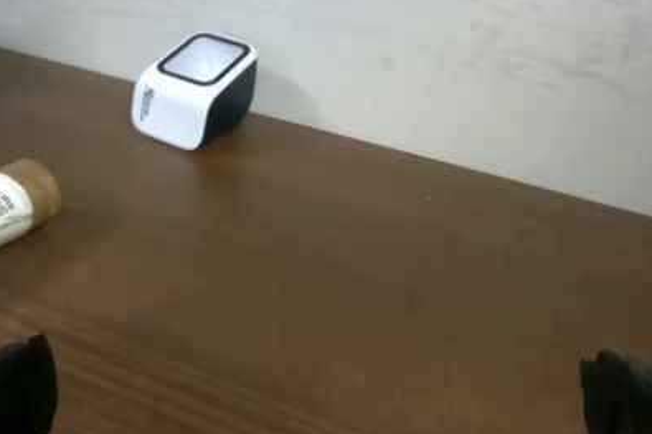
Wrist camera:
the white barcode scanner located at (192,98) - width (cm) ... 12
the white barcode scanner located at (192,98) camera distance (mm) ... 526
